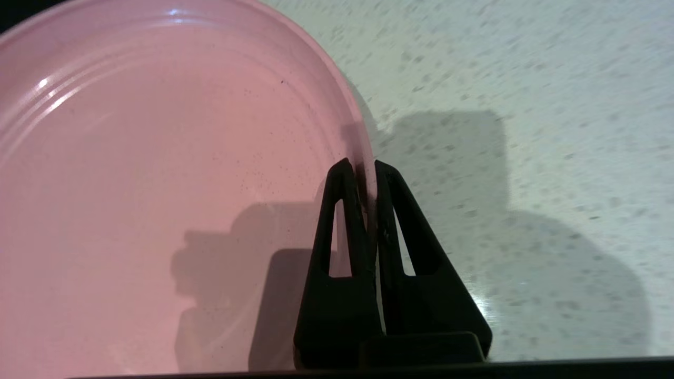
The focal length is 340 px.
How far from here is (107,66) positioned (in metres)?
0.189

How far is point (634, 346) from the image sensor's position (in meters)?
0.118

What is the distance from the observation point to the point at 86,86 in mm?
187

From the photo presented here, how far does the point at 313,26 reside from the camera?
0.652 feet

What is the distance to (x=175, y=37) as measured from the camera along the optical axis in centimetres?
18.5

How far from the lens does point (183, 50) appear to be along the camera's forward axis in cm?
18.4

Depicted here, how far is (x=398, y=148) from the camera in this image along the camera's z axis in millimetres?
160
